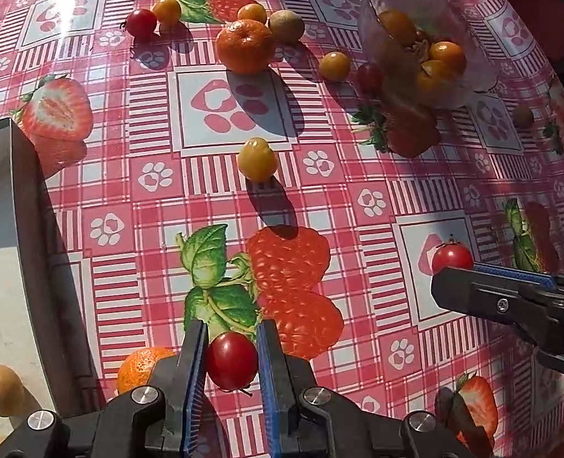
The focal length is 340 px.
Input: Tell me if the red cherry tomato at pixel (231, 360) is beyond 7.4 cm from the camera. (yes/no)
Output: yes
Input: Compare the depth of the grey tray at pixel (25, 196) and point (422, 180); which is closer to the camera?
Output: The grey tray at pixel (25, 196) is closer.
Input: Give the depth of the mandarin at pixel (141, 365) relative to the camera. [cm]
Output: Somewhere near 13 cm.
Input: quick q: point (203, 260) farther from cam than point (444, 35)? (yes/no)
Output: no
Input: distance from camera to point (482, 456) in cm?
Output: It's about 18 cm away.
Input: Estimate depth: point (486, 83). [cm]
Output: The camera is 23 cm from point (486, 83).
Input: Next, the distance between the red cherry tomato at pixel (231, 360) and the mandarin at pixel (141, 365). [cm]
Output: The distance is about 5 cm.
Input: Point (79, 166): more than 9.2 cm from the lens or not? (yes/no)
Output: yes
